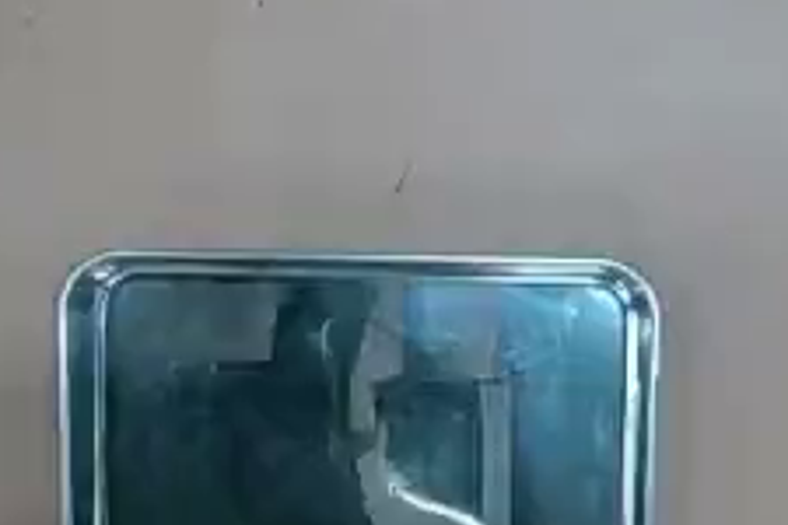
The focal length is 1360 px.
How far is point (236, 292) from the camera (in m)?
0.607
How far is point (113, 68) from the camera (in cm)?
60.2
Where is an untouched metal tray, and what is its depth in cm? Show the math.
Location: (355, 477)
Edge pixels: (65, 473), (650, 483)
Apparent size = √((650 - 65)² + (483 - 473)²) = 585 px
True size ≈ 26.5 cm
Distance from the camera = focal length · true size / apparent size = 1360 · 26.5 / 585 = 61.6 cm
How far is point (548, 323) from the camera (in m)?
0.610
